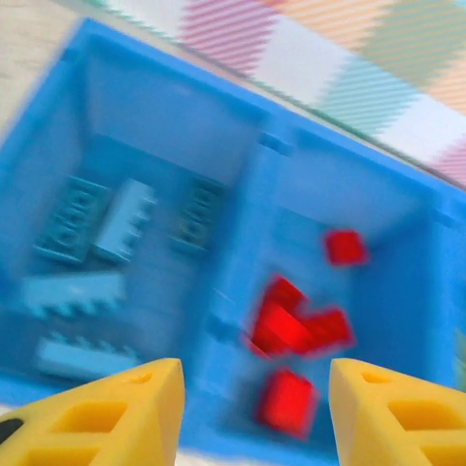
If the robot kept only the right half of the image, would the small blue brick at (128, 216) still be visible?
No.
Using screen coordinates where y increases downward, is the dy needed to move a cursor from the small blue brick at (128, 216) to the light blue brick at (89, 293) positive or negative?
Positive.
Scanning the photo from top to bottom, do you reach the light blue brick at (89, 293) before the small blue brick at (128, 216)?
No.
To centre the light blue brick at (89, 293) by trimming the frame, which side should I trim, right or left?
Right.
